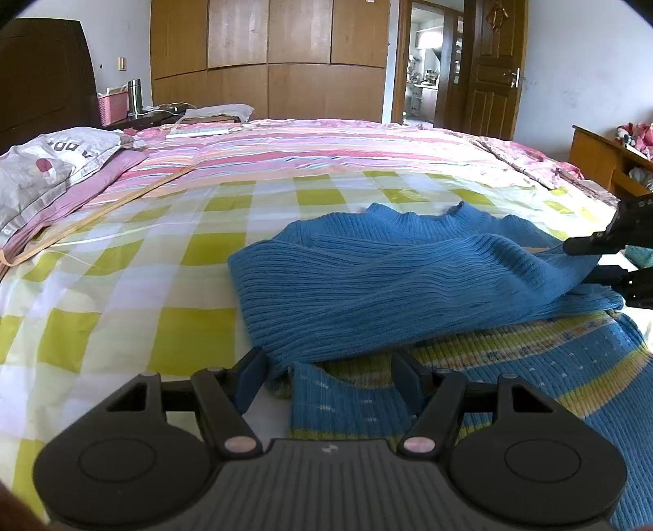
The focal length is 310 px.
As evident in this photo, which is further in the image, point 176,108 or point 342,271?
point 176,108

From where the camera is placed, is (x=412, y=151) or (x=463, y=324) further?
(x=412, y=151)

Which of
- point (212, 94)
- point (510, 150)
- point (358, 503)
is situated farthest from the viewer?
point (212, 94)

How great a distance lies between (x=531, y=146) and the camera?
1.853 metres

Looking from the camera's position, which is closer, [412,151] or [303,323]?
[303,323]

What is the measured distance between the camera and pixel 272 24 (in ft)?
4.768

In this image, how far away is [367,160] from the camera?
55.1 centimetres

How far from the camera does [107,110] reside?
0.890 m

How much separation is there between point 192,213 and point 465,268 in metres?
0.293

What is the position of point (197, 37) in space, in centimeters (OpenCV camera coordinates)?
(-88.7, -166.4, 140.3)

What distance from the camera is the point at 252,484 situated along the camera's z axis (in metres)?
0.047

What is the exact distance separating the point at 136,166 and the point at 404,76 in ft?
8.580

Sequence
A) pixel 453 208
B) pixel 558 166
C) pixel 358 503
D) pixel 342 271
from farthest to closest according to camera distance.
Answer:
pixel 558 166 → pixel 453 208 → pixel 342 271 → pixel 358 503

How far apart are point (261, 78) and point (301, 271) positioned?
81.84 inches

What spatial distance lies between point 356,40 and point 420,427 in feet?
7.615

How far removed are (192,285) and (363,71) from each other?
7.196 ft

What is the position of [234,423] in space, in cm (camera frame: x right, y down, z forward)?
(-2.3, 3.4, 6.6)

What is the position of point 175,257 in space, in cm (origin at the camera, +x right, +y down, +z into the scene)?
(-13.7, -2.3, 24.7)

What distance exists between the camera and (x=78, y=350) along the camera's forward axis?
15.3cm

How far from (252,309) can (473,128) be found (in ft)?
10.213

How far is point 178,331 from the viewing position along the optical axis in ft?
0.586

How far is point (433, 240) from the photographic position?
0.897 feet

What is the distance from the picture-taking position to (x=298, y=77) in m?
1.734
